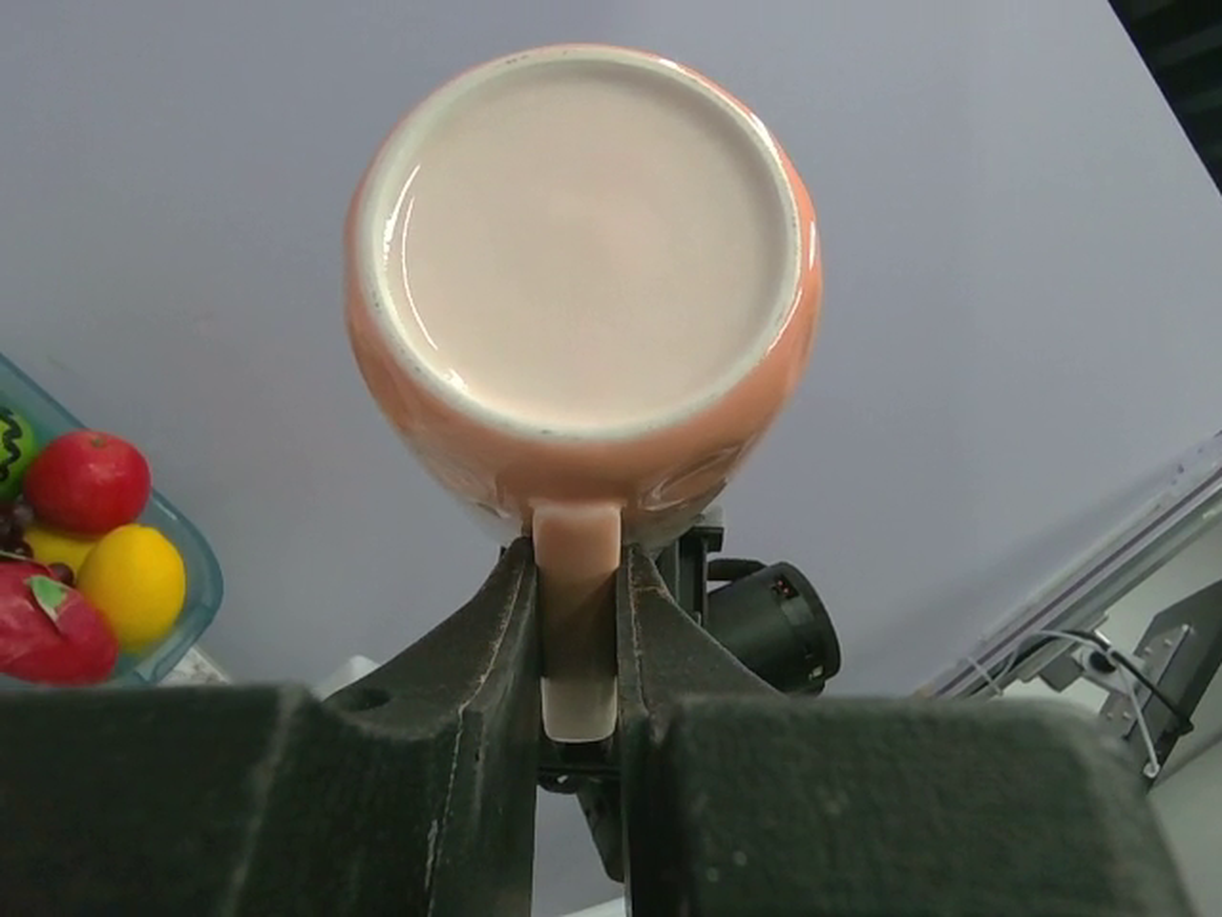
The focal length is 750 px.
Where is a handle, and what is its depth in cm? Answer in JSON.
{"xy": [575, 535], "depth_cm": 12.7}
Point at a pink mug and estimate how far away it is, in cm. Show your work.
Location: (583, 247)
Edges: (422, 462), (817, 257)
Size in the image = sqrt((817 - 422)^2 + (462 - 257)^2) = 445 px
Real size ≈ 7.5 cm
Depth = focal length * real size / size in the image = 750 * 7.5 / 445 = 12.6 cm
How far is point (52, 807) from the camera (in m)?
0.031
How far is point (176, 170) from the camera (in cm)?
62.7
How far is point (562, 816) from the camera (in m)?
0.768
